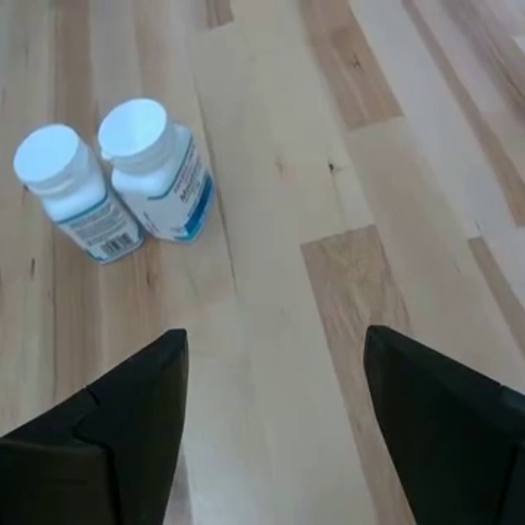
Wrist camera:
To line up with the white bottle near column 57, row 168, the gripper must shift left.
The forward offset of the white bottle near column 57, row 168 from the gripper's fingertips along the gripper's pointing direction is 15 centimeters.
